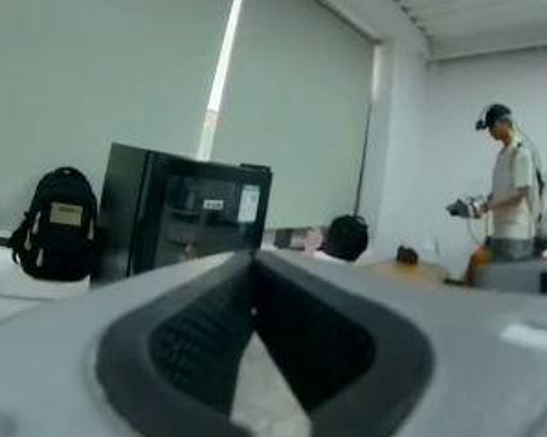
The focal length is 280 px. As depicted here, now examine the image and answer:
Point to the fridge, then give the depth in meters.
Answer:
(186, 212), 0.652 meters

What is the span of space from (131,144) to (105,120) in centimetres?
18.3

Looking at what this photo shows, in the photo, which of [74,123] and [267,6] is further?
[267,6]

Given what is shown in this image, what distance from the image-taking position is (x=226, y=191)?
0.721 metres

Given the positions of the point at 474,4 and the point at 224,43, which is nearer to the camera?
the point at 224,43

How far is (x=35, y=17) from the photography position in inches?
29.57

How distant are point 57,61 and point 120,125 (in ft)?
1.461

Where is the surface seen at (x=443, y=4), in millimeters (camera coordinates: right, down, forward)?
(1763, -1895, 1957)

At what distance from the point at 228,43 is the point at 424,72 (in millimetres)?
2689

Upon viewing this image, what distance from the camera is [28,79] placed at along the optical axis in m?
0.849

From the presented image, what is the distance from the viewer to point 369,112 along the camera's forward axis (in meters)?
2.560

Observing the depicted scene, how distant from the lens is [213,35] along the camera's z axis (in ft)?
4.468

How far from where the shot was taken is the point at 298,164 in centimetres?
205.0

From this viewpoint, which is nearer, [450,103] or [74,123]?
[74,123]

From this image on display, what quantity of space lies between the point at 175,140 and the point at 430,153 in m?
2.941

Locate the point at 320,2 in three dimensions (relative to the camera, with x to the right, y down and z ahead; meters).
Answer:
(0.448, -1.730, 1.811)

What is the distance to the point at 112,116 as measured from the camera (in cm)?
116.8

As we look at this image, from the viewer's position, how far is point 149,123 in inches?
51.32
